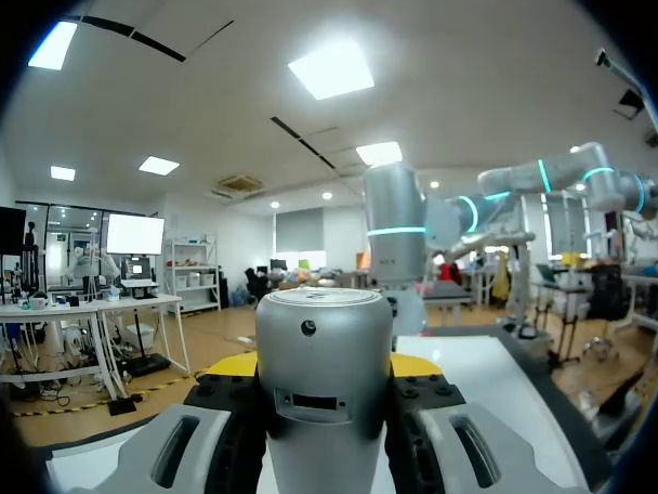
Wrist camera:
### What's the distance to the spot at [226, 284] from the camera position? Answer in m. Format: JSON
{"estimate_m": 5.01}

### Depth to the spot at [397, 109], please. Answer in m. Format: JSON
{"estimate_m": 2.17}

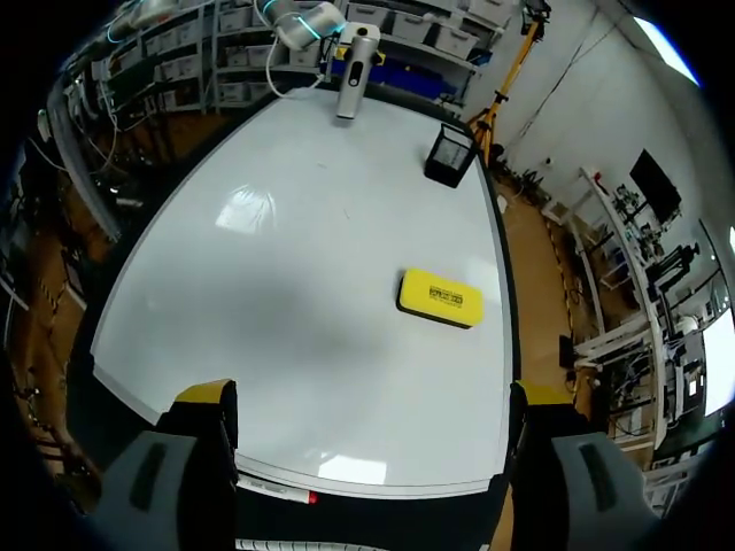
### What's the distance to the yellow eraser located at [440, 297] from the camera position? Answer in m. Format: JSON
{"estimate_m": 0.28}

### Depth to the spot at [435, 125], please. Answer in m. Format: JSON
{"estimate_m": 0.60}

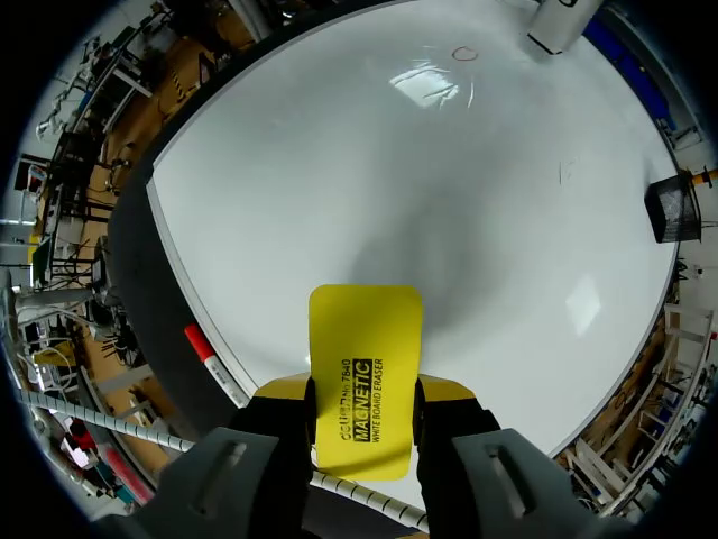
### What's the distance to the yellow eraser located at [366, 375] from the camera position? Answer in m. Format: JSON
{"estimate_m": 0.09}

### Depth to the spot at [557, 217], please. Answer in m. Format: JSON
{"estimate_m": 0.15}

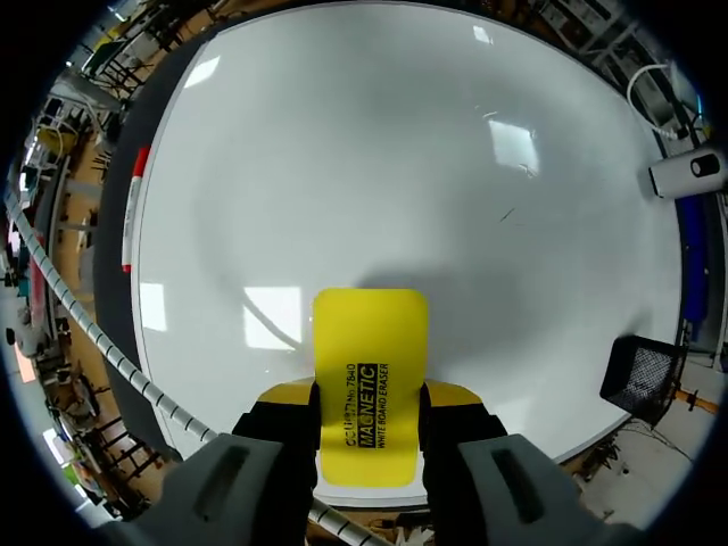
### What's the distance to the yellow eraser located at [370, 341] from the camera position? Answer in m. Format: JSON
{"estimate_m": 0.09}

### Depth to the spot at [313, 174], please. Answer in m. Format: JSON
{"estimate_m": 0.15}

